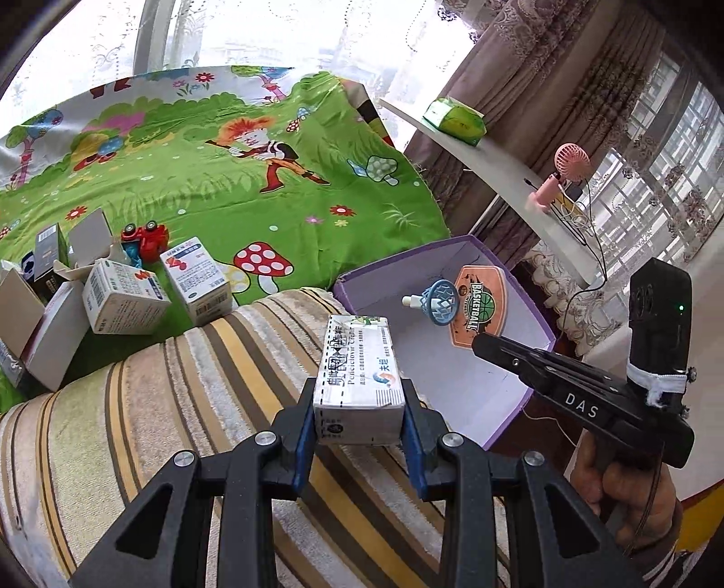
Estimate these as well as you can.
Could you estimate how far the striped cushion @ (181, 407) is from the camera, in inches? Just the number.
=> 4.6
whether the red toy car @ (147, 239) is farther from the viewer than the purple box @ (534, 325)
Yes or no?
=> no
delta depth the white shelf @ (489, 167) vs the green cartoon cloth @ (226, 181), in inches? Just the number.
=> 6.8
Which of the two, the backboard @ (480, 305) or the pink fan @ (561, 176), is further from the camera?
=> pink fan
What's the camera's distance to the white medicine carton @ (359, 385), in inches? Just the number.
=> 4.1
